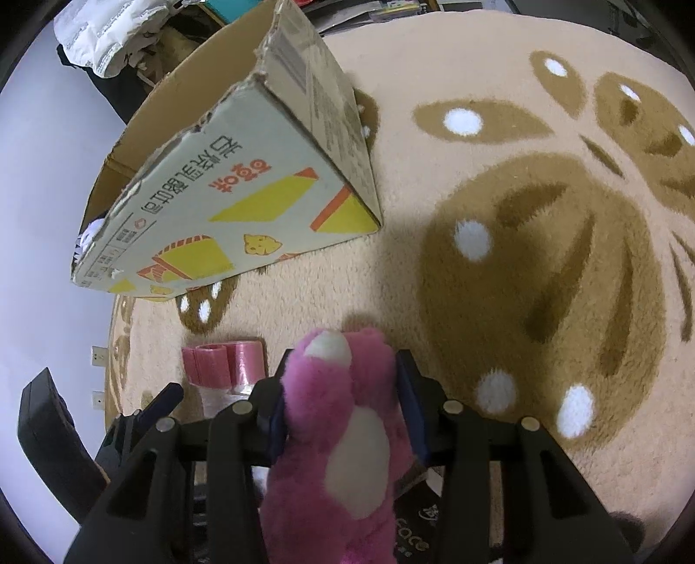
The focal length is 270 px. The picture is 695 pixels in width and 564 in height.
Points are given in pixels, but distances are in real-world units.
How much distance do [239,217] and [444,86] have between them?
6.80 inches

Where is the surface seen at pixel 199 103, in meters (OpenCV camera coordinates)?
(-0.124, -0.154, 0.159)

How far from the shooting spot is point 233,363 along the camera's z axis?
149mm

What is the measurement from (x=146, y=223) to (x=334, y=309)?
0.357 feet

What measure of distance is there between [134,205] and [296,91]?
0.257 ft

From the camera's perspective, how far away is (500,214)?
0.119 m

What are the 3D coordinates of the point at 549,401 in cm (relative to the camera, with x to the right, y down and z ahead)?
(9.5, 5.4, 9.1)

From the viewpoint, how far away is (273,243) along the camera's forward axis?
0.470ft

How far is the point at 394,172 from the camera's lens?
14.9 cm

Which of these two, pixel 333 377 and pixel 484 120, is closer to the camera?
pixel 333 377

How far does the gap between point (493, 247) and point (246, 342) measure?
15.0 cm

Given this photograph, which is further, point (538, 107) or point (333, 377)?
point (538, 107)

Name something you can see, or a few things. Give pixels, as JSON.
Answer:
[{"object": "pink plush bear", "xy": [342, 434]}]

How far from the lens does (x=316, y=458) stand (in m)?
0.071

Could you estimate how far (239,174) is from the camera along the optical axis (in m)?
0.084

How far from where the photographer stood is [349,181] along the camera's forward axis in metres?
0.103

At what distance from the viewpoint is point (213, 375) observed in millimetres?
142

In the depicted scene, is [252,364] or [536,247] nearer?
[536,247]
